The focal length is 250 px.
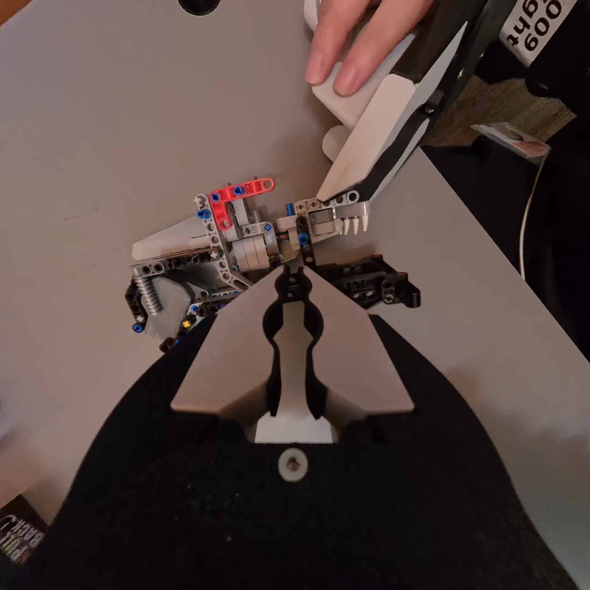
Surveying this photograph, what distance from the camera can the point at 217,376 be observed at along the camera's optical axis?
0.238ft

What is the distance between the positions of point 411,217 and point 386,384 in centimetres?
17.5

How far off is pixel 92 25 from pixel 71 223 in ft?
0.52

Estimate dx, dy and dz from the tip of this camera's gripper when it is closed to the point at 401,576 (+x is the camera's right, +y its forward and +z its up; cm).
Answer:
(1.6, -11.5, -5.7)

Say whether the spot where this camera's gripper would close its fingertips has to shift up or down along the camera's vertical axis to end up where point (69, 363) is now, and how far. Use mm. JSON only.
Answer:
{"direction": "down", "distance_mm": 70}

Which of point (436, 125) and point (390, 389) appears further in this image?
point (436, 125)

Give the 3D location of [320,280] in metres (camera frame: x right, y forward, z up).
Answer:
(0.012, 0.120, 0.007)

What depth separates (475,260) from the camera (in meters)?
0.20

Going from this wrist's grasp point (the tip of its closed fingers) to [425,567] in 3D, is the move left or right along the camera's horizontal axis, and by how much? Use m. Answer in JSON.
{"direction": "right", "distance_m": 0.020}

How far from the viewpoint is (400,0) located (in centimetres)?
11.4

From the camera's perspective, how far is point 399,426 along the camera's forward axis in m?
0.06

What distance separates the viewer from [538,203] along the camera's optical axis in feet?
0.88

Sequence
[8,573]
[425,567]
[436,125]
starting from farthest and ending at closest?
[436,125]
[8,573]
[425,567]

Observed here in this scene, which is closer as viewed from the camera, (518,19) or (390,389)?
(390,389)

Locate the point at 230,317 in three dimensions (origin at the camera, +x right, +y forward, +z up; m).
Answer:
(-0.025, 0.095, -0.009)

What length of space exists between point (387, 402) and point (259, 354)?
4.0cm

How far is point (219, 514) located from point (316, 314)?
0.07 m

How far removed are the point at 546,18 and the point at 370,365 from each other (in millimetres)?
220

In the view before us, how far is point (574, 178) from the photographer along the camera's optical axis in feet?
0.82

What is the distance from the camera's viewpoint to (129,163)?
0.656 ft

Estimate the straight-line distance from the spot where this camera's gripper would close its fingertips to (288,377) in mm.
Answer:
98

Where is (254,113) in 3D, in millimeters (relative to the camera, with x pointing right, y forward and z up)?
(-33, 200, 147)

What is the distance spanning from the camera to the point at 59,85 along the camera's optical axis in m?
0.20

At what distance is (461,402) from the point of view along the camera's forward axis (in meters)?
0.07

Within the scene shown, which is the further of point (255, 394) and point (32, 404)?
point (32, 404)

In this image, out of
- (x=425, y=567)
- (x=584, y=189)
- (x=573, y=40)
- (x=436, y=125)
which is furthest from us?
(x=436, y=125)

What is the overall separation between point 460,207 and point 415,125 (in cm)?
8.0
